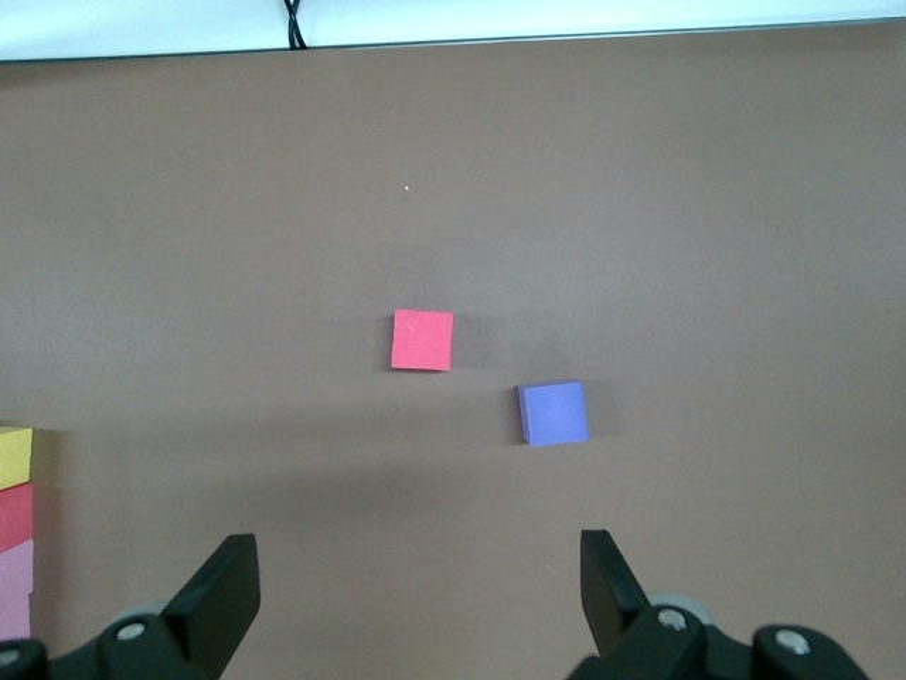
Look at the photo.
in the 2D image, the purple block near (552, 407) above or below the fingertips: above
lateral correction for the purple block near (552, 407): right
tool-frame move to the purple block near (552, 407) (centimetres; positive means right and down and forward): 11.2, 5.1, 38.6
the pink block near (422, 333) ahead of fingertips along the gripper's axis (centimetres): 39.7
